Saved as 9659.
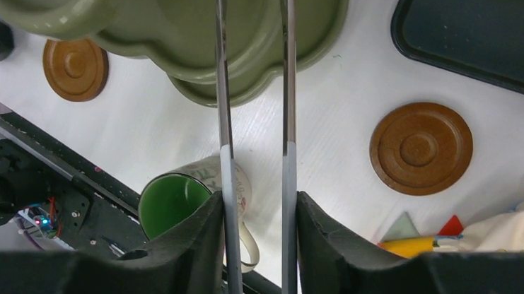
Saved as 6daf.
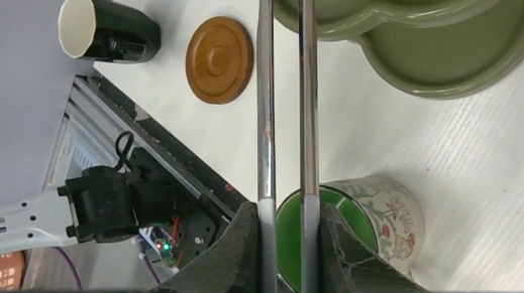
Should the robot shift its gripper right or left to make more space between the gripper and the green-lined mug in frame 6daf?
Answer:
left
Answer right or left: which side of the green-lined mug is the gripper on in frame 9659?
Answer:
right
